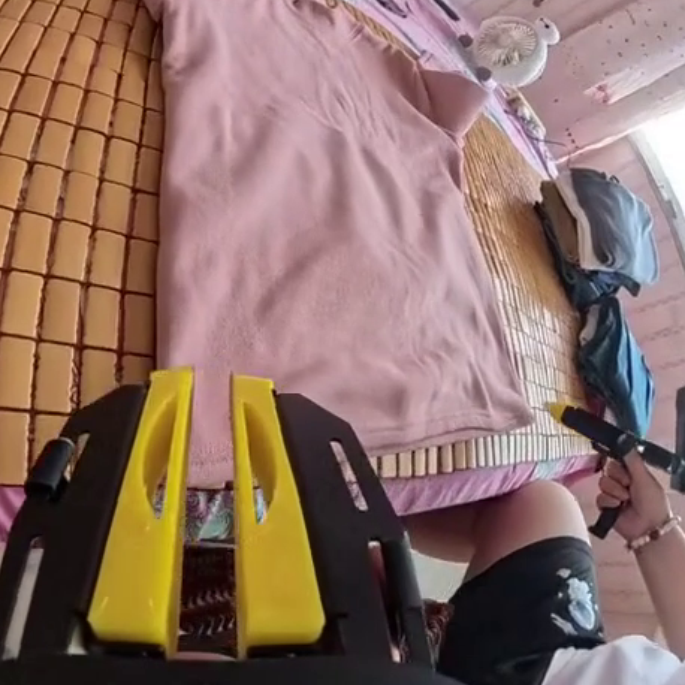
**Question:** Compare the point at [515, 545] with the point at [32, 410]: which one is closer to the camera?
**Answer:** the point at [32, 410]

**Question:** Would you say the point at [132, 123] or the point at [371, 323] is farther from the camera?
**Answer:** the point at [371, 323]

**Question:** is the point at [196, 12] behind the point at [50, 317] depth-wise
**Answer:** yes

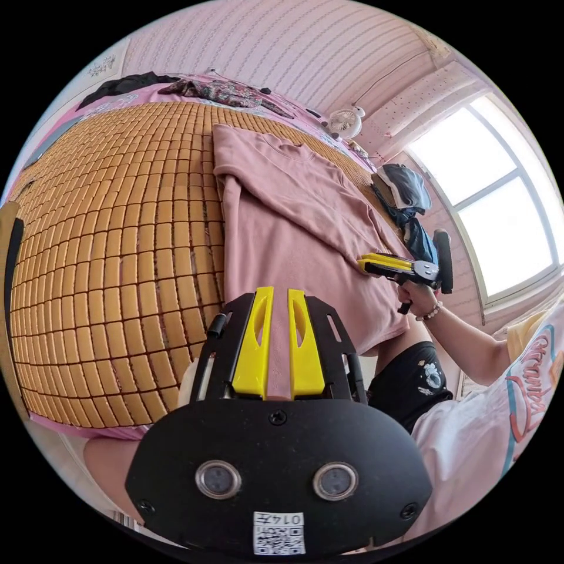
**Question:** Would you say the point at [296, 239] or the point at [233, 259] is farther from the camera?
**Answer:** the point at [296, 239]

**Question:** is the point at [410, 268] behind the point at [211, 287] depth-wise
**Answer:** yes

